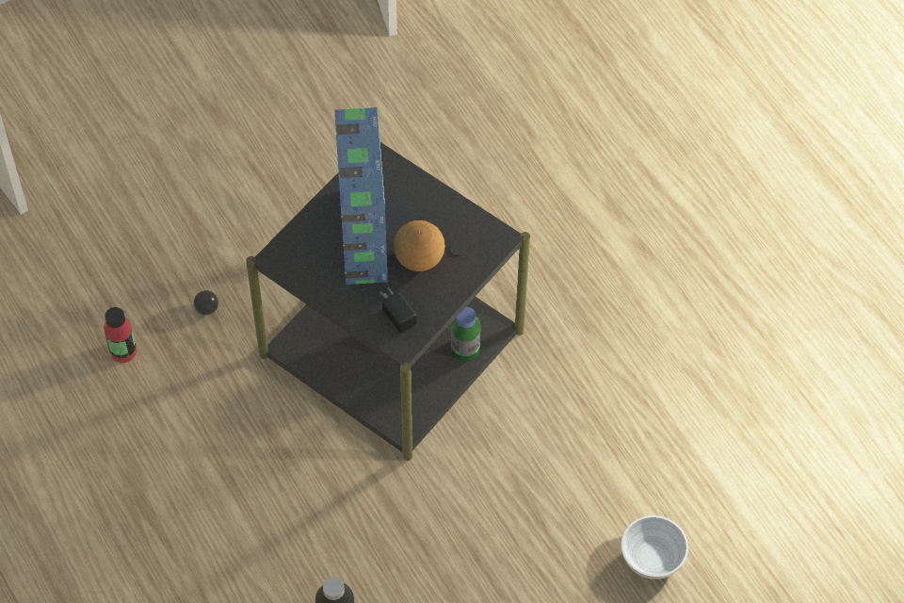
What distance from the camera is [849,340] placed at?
3472 mm

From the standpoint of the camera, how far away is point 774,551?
3.280 metres

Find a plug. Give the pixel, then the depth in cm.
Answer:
(398, 311), 313.5 cm

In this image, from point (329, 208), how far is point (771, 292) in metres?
0.753

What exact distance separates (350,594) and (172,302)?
638 millimetres

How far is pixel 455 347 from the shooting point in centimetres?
340.6

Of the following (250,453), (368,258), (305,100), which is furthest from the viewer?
(305,100)

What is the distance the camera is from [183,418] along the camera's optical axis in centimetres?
339.2

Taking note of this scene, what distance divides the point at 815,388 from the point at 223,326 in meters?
0.939

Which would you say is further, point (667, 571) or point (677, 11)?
point (677, 11)

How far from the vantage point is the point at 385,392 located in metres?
3.399

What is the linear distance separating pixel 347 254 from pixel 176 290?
48.9 centimetres

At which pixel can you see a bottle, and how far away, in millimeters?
[120, 335], 3376 millimeters

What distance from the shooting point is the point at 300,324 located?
3.462 meters

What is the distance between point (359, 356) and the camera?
3432 millimetres

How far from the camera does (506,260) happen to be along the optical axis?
323.0cm

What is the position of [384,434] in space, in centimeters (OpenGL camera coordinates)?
(-10.4, -20.5, -336.0)

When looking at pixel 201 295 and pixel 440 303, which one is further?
pixel 201 295

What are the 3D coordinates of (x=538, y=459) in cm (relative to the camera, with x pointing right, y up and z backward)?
(13.2, -24.2, -335.9)
